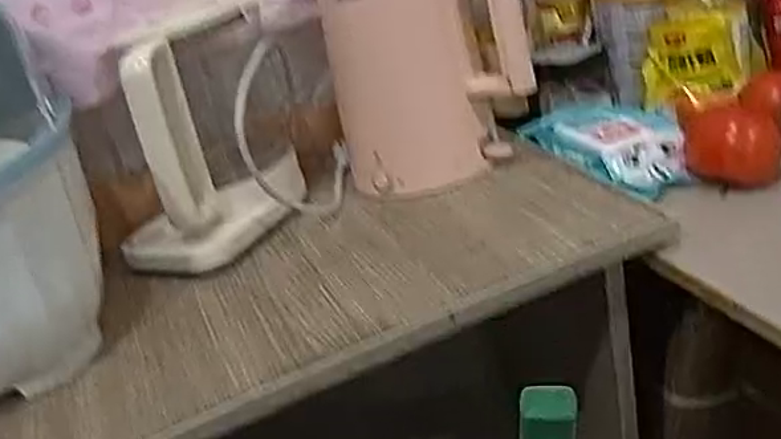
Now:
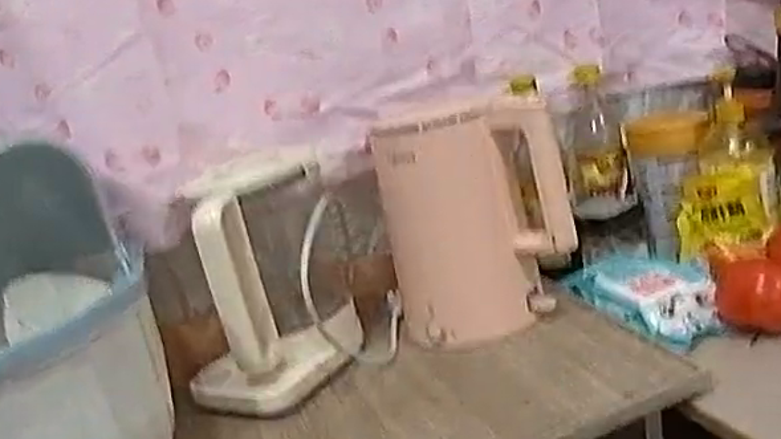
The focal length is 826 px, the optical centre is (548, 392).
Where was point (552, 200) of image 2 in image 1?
[508, 41]
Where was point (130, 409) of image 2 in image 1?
[54, 275]
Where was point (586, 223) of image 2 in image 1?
[545, 69]
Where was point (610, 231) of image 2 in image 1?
[571, 79]
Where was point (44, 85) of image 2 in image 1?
out of view
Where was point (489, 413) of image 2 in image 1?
[438, 263]
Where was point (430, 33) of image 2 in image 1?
out of view
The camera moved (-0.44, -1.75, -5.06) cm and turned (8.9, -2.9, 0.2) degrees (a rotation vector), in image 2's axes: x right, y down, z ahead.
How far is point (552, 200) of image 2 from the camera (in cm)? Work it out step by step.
Same point in image 1: (508, 41)
Lens distortion: too large to triangulate
Estimated depth ~ 75.7 cm
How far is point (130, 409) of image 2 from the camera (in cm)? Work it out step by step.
Same point in image 1: (54, 275)
Lens distortion: too large to triangulate
Estimated depth ~ 59.4 cm
